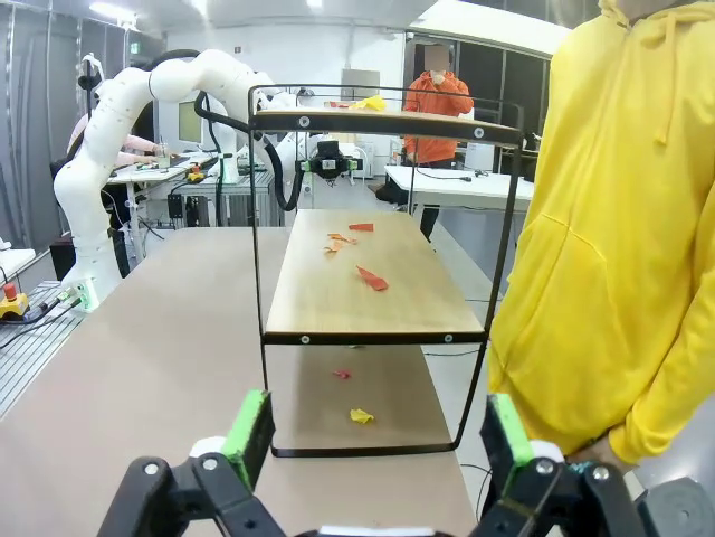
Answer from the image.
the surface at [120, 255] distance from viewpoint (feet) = 8
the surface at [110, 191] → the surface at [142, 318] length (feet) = 8
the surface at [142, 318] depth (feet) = 2
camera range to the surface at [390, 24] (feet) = 12
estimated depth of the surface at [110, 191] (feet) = 8
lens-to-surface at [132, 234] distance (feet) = 8
